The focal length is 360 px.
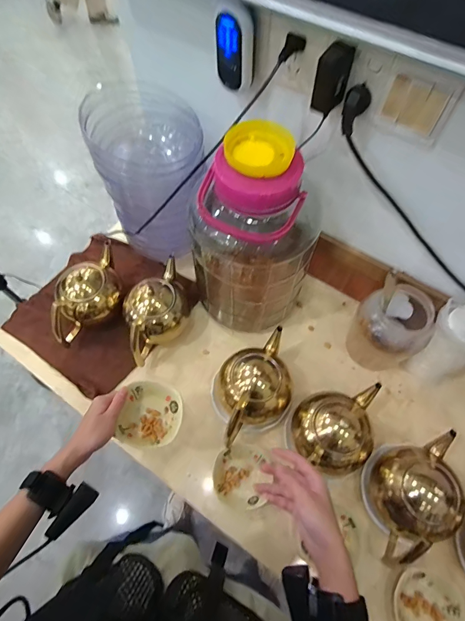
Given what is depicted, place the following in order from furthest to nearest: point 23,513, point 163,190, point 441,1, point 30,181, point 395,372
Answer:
point 30,181 > point 395,372 > point 163,190 > point 23,513 > point 441,1

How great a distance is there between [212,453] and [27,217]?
1759 mm

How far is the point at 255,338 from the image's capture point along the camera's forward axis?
28.05 inches

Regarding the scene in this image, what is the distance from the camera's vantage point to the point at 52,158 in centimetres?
196.9

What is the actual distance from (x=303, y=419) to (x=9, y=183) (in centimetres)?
206.1

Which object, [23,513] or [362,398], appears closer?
[23,513]

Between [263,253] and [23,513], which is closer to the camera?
[23,513]

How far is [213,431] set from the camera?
2.163 ft

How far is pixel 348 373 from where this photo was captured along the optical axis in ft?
2.33

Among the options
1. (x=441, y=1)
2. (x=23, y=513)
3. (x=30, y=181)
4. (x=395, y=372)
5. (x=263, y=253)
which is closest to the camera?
(x=441, y=1)

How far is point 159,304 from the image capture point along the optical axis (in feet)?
2.23

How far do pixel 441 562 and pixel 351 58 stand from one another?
736 mm

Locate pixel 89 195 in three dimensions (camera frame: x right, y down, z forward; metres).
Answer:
(-0.758, -0.608, 1.893)

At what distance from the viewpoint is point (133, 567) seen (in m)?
0.45

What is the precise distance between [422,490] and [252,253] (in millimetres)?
439

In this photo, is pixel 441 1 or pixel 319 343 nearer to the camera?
pixel 441 1

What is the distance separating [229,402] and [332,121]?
0.48 meters

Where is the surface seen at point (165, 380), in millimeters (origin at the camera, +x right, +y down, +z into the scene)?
(-132, 137, 700)

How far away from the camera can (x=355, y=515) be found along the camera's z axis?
0.61 metres

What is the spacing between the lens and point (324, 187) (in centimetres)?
63.4

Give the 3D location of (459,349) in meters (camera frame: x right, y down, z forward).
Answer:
(0.369, 0.063, 0.580)

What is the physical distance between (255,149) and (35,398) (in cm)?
133.8

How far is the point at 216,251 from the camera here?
0.59m
